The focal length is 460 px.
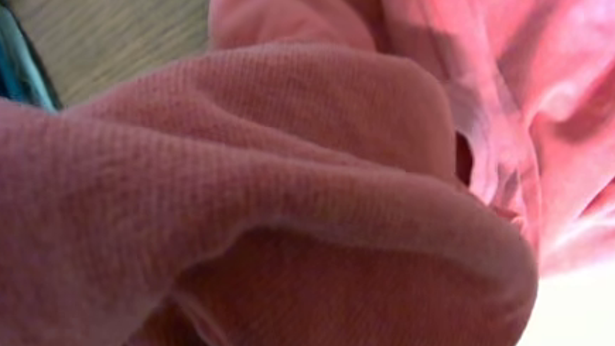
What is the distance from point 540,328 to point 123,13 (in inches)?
12.40

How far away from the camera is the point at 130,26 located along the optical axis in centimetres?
29.1

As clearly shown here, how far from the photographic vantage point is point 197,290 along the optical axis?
0.230 feet

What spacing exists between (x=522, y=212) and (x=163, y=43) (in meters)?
0.23

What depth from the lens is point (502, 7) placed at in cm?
22.9

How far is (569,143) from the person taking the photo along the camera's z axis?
0.763 ft

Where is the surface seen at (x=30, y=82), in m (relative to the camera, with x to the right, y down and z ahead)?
(-0.180, -0.059, 0.305)

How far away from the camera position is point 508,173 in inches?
9.19

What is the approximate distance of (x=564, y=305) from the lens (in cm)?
25.4

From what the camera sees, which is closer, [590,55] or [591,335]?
[590,55]

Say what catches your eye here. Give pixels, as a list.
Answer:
- T-shirt (286, 229)

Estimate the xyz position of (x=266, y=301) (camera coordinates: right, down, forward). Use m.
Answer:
(-0.006, 0.020, 0.071)

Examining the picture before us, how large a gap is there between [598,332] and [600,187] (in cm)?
8.8

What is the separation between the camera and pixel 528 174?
9.26 inches

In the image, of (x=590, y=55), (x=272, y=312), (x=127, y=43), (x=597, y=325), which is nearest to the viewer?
(x=272, y=312)

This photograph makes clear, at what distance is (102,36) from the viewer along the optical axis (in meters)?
0.30

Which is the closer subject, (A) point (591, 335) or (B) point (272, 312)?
(B) point (272, 312)
